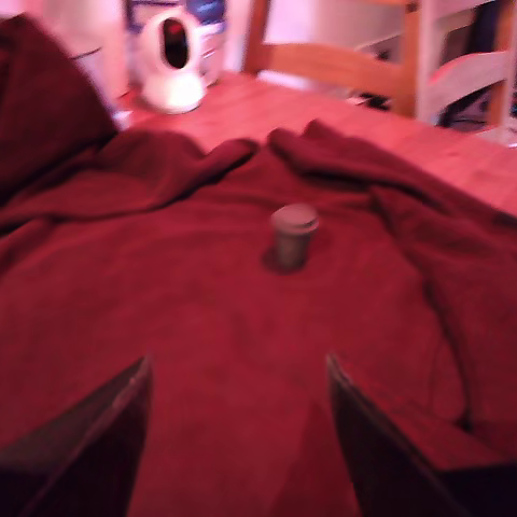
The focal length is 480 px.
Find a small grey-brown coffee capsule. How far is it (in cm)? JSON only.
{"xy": [292, 235], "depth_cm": 36.1}
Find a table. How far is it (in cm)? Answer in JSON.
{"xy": [140, 281], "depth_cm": 36.5}
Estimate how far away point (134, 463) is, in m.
0.111
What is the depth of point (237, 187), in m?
0.471
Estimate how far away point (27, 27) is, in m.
0.424
